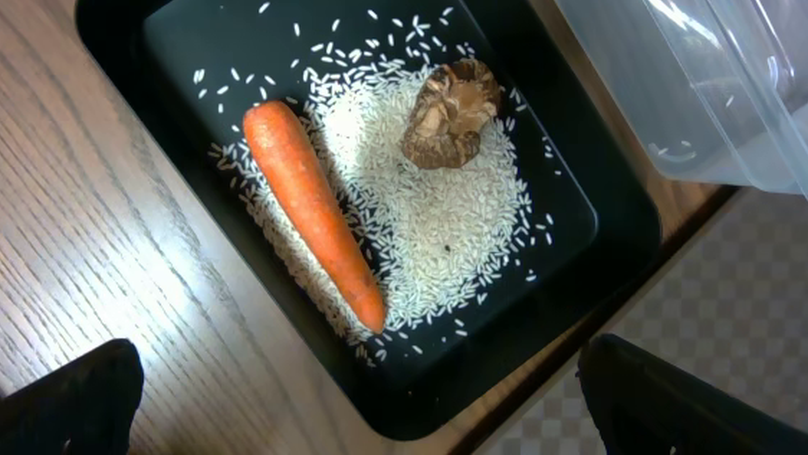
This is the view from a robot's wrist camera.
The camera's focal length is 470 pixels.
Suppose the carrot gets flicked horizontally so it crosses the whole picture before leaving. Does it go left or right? right
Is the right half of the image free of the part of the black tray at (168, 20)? yes
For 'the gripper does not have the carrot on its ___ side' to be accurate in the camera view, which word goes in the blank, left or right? right
